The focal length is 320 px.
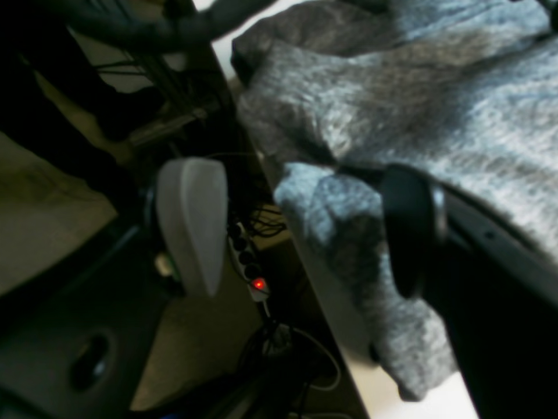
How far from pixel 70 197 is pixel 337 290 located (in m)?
1.362

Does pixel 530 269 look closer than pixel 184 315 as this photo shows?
Yes

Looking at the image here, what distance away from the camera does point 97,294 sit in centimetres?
6.5

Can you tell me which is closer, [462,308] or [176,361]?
[462,308]

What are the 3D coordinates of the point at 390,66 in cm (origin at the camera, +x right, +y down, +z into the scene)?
(5.1, -6.5, 14.1)

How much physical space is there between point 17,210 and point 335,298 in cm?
148.6

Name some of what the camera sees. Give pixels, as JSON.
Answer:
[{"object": "red light", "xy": [259, 284]}]

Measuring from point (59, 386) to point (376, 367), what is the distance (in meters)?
0.137

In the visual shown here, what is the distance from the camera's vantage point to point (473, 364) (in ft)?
0.220

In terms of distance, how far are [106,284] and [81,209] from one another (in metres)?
1.360

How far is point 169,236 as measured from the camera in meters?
0.080

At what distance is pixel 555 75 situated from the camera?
0.391ft

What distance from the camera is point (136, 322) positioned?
0.076 meters

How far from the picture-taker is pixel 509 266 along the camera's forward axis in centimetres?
5.8

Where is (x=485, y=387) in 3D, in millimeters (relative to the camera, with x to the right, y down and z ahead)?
(44, 38, 64)

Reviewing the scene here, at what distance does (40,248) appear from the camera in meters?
1.207

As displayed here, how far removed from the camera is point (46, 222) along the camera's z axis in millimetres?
1236

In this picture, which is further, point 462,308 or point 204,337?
point 204,337
